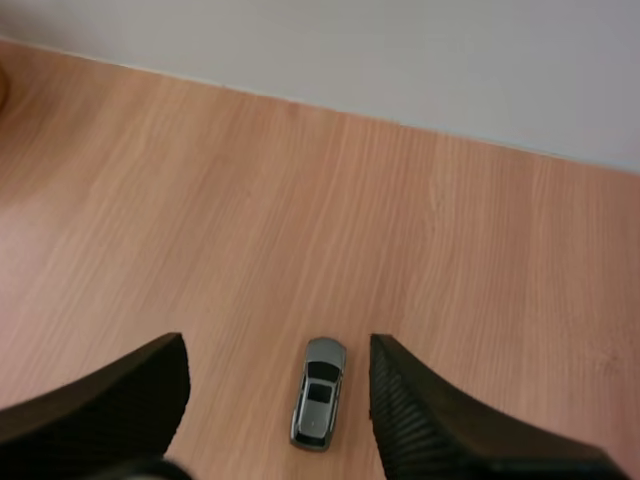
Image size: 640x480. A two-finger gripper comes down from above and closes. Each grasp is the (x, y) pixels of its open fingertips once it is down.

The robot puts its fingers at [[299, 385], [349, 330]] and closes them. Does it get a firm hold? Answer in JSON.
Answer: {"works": false, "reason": "finger_hits_object"}

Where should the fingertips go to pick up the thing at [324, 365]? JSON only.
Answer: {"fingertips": [[283, 385], [356, 399]]}

